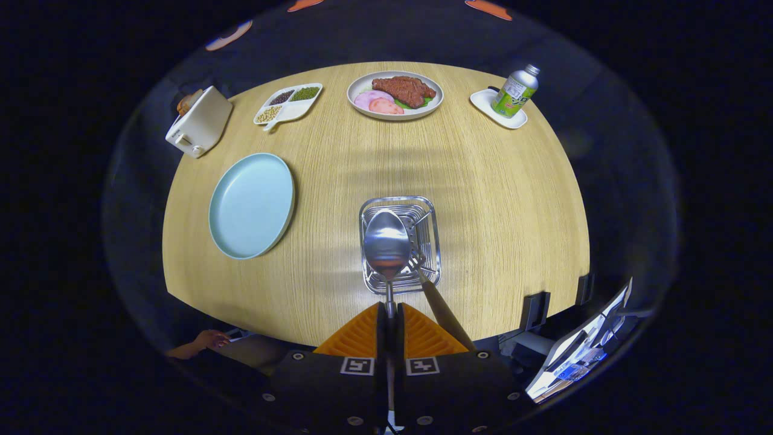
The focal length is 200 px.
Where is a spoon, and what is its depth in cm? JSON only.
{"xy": [388, 243], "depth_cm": 15.2}
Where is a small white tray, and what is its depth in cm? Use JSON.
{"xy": [481, 98], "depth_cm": 33.9}
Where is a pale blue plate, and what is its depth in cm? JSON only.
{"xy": [253, 197], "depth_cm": 29.1}
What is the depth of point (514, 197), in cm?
29.3
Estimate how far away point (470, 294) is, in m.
0.272
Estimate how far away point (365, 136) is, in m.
0.320
